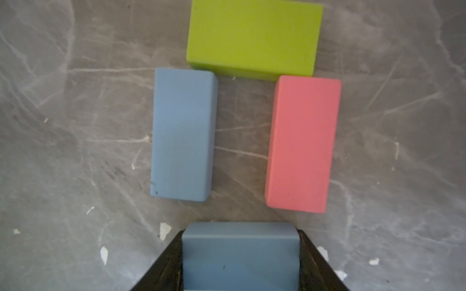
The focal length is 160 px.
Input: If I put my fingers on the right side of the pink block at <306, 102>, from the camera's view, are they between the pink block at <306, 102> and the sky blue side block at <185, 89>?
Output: no
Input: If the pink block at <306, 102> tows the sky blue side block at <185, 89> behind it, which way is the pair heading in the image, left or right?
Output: right
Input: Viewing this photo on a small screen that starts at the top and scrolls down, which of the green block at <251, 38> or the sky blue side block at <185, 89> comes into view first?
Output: the green block
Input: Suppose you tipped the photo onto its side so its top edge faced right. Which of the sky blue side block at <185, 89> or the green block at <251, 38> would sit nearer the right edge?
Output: the green block
